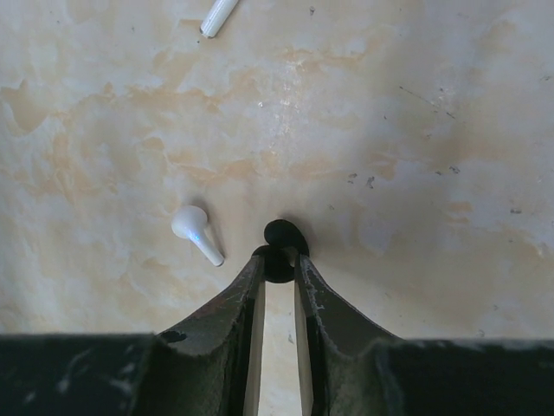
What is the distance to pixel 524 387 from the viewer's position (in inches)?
1.23

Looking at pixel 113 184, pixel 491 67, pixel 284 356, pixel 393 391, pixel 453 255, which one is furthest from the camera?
pixel 113 184

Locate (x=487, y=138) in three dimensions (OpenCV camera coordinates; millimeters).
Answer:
(64, -21, 111)

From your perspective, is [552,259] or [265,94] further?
[265,94]

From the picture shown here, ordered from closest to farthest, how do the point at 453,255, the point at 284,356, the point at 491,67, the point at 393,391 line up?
the point at 393,391 < the point at 491,67 < the point at 453,255 < the point at 284,356

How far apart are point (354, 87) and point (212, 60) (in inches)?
2.37

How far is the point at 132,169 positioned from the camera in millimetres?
195

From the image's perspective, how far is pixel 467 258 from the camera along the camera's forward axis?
125mm

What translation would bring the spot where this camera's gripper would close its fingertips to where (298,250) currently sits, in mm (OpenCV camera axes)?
(7, -4, 5)

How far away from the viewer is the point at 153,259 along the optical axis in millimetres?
211

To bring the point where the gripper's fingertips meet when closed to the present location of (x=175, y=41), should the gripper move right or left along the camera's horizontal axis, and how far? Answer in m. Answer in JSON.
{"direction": "left", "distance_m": 0.044}

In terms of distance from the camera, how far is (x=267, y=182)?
156mm

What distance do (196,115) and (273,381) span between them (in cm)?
13.8

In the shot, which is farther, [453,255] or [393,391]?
[453,255]

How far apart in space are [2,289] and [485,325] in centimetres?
37.3

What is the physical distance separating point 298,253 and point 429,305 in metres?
0.05

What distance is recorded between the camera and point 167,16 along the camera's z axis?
15.5cm

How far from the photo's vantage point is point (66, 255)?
25.7 centimetres

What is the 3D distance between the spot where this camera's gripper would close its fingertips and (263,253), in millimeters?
12

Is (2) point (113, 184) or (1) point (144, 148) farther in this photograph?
(2) point (113, 184)

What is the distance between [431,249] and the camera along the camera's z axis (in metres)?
0.13

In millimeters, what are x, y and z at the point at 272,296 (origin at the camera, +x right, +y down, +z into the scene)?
(-2, 42, 175)

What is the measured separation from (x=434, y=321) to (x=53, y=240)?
0.24 meters

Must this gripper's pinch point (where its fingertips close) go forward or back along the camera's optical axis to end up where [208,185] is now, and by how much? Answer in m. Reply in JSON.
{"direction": "forward", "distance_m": 0.024}

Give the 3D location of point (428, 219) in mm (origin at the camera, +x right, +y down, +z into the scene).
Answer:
(52, 4, 128)

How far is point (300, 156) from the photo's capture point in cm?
14.5

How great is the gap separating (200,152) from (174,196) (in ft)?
0.10
